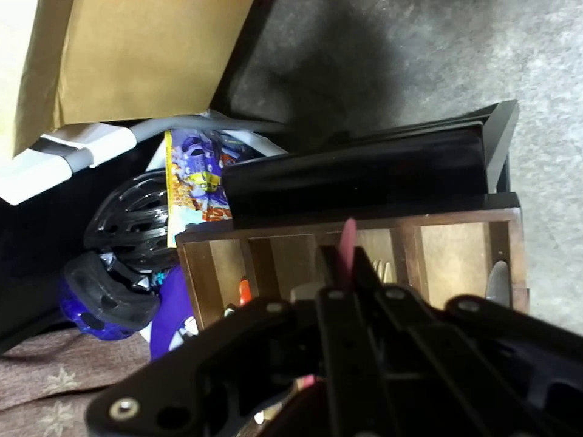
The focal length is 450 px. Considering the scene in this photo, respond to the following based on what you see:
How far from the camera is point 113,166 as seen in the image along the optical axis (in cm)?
98.3

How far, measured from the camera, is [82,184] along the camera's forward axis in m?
0.920

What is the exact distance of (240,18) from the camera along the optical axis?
2.240ft

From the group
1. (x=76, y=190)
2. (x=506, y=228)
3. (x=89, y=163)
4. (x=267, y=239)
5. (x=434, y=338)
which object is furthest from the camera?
(x=76, y=190)

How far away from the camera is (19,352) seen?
101.9 centimetres

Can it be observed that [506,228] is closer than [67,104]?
Yes

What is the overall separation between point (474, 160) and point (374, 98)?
716mm

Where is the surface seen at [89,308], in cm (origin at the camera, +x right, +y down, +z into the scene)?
(-39.3, 17.6, 84.3)

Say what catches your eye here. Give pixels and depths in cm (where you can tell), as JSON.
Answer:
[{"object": "knife", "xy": [498, 284], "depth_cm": 36.2}, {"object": "fork", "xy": [386, 272]}]

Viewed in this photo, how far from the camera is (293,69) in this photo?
107.0 centimetres

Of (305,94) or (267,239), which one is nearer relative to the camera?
(267,239)

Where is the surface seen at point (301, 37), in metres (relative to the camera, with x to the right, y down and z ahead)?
(0.022, -0.422, 1.044)

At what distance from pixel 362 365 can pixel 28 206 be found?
88.1cm

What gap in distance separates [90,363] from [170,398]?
114.2cm

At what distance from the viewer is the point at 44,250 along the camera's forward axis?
36.00 inches

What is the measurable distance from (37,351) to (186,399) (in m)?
1.163

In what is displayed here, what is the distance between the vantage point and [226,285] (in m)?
0.451

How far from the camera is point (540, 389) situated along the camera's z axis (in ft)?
0.355
